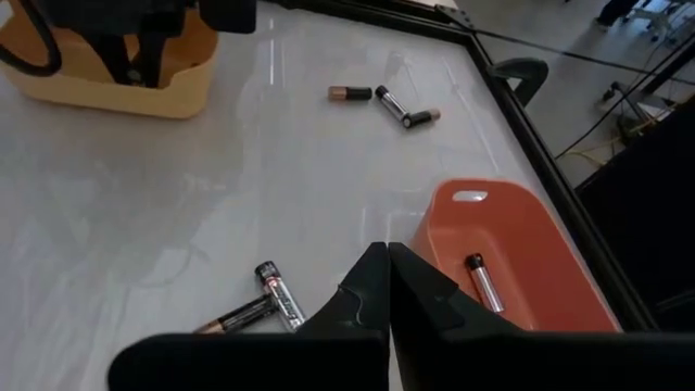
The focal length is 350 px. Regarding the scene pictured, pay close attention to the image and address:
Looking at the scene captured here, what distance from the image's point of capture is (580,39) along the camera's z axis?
11.043ft

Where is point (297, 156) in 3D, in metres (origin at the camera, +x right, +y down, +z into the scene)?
(-0.048, -0.038, 0.320)

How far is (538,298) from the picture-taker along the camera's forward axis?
274 millimetres

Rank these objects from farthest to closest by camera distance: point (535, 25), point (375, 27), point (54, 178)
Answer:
point (535, 25)
point (375, 27)
point (54, 178)

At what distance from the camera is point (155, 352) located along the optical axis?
0.117ft

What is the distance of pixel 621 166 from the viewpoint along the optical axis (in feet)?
4.393

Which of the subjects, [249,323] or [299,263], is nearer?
[249,323]

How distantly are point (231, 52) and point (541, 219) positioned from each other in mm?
347

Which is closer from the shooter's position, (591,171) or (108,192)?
(108,192)

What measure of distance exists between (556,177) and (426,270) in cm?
37.5

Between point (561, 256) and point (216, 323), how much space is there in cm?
24.3

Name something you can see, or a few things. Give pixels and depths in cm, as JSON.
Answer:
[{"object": "orange tray", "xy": [533, 250], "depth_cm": 27.9}]

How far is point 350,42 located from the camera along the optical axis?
18.35 inches

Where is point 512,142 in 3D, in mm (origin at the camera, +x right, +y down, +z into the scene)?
(198, -68, 431)

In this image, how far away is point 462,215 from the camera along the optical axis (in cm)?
30.4

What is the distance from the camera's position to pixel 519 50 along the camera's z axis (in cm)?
277.5

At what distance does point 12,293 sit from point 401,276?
23.6 cm

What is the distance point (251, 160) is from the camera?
30.3 centimetres
